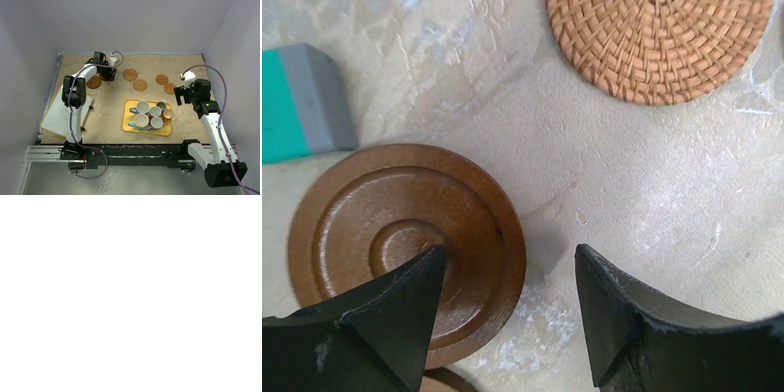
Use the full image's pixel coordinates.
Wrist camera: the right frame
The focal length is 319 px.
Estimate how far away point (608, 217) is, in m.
0.161
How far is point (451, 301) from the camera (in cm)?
15.4
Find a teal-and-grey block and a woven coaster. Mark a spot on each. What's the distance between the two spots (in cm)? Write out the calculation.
Teal-and-grey block: pixel (303, 101), depth ≈ 12.5 cm
Woven coaster: pixel (662, 41), depth ≈ 14.7 cm
Difference across the image ≈ 15.6 cm
Depth difference = 14.7 − 12.5 = 2.2 cm
Straight-line distance = √(difference across the image² + depth difference²) = √(15.6² + 2.2²) = 15.8 cm
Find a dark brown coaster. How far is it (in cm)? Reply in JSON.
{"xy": [401, 237], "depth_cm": 15.1}
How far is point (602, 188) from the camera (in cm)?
15.9
